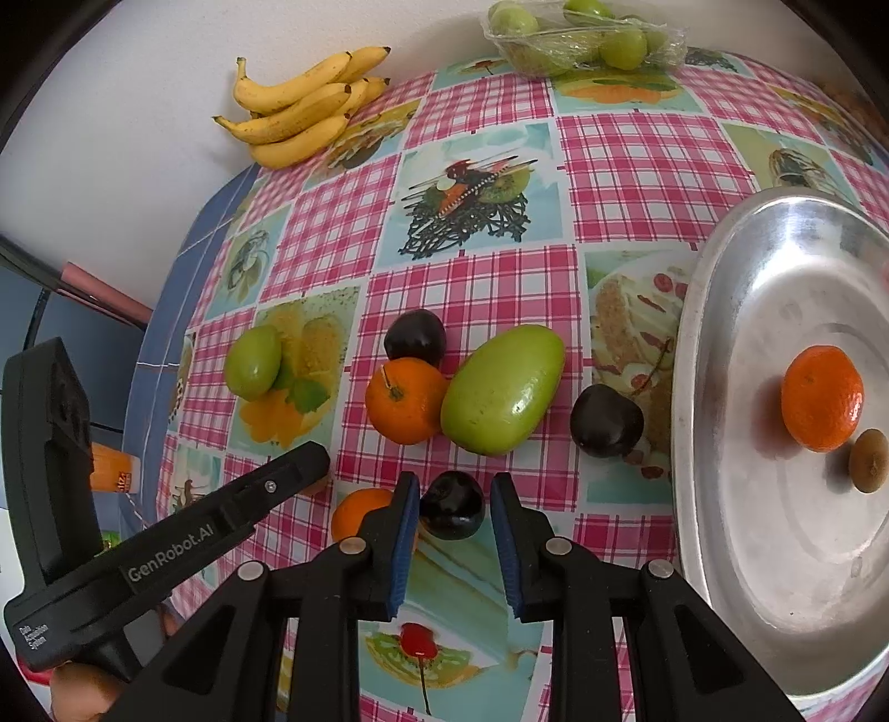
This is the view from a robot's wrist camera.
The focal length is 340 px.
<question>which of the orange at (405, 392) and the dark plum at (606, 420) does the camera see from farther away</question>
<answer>The orange is farther.</answer>
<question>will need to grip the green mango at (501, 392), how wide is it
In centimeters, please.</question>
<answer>3.4 cm</answer>
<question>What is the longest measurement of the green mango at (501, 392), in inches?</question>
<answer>About 2.0 in.</answer>
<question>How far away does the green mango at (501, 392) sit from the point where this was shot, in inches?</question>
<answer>The green mango at (501, 392) sits about 4.5 in away.</answer>
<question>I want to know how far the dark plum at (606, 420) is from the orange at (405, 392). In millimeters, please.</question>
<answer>Somewhere around 76 mm.</answer>
